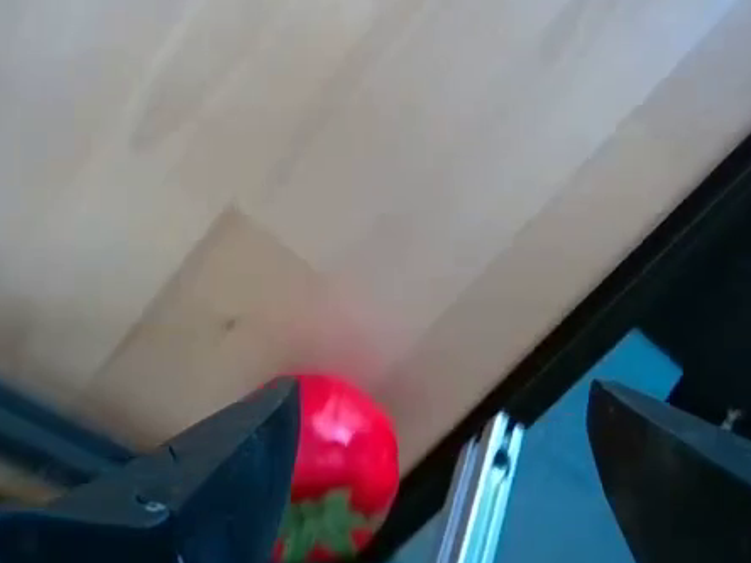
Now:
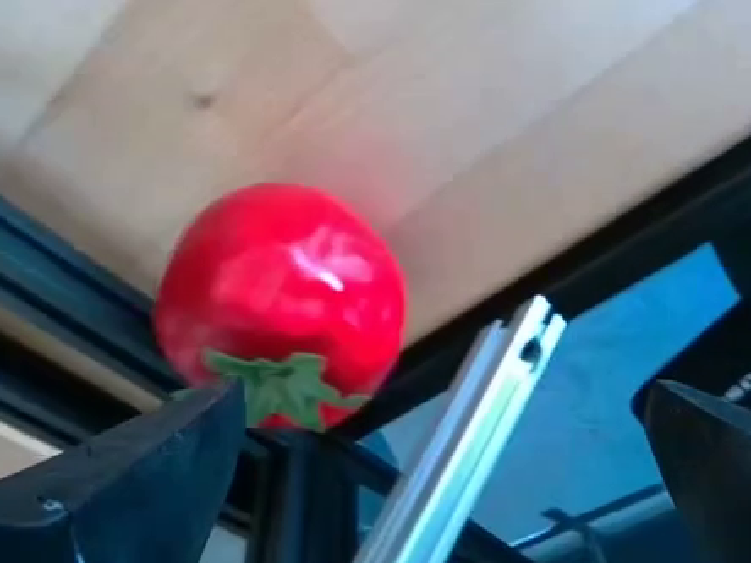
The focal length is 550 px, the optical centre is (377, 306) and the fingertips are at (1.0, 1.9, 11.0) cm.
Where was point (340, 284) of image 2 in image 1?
[348, 440]
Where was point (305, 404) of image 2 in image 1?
[338, 532]
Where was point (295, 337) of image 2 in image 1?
[325, 481]
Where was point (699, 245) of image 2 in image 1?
[629, 330]
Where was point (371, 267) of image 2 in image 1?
[369, 421]
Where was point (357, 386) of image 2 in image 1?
[375, 509]
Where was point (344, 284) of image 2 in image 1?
[351, 439]
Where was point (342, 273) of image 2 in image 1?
[350, 429]
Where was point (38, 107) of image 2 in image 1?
[109, 350]
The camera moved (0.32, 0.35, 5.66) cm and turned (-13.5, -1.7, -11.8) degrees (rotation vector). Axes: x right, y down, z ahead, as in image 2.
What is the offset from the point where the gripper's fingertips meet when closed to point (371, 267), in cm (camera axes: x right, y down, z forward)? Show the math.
In image 1: (369, 421)
Lens distortion: small
Corrected for the turn = (369, 421) rotated by (13.5, 1.7, 11.8) degrees = (376, 288)
Parallax in y = 288 - 267 = 21 px
Pixels from centre = 288 - 306 = -18 px
Depth = (focal length · move down - pixels from centre · move ahead) / parallax = (550 · 0.35 - (-18) · 5.66) / 21 = (192.5 - (-101.88)) / 21 = 294.38 / 21 = 14.0 cm
Right of the camera = (x - centre x) · depth / focal length = (371 - 377) · 14.0 / 550 = -0.2 cm
Down from the camera = (y - centre y) · depth / focal length = (267 - 306) · 14.0 / 550 = -1.0 cm
Offset = (right, down, depth) - fingertips = (-0.2, -1.0, 14.0) - (1.0, 1.9, 11.0) = (-1.2, -2.9, 3.0) cm
Would closing now pinch that exact spot? no
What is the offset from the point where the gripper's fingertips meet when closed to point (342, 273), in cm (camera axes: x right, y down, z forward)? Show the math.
In image 1: (350, 429)
Lens distortion: small
Corrected for the turn = (350, 429) rotated by (13.5, 1.7, 11.8) degrees = (356, 292)
Parallax in y = 292 - 273 = 19 px
Pixels from centre = 292 - 306 = -14 px
Depth = (focal length · move down - pixels from centre · move ahead) / parallax = (550 · 0.35 - (-14) · 5.66) / 19 = (192.5 - (-79.24)) / 19 = 271.74 / 19 = 14.3 cm
Right of the camera = (x - centre x) · depth / focal length = (342 - 377) · 14.3 / 550 = -0.9 cm
Down from the camera = (y - centre y) · depth / focal length = (273 - 306) · 14.3 / 550 = -0.9 cm
Offset = (right, down, depth) - fingertips = (-0.9, -0.9, 14.3) - (1.0, 1.9, 11.0) = (-1.9, -2.8, 3.3) cm
Would closing now pinch that exact spot? no
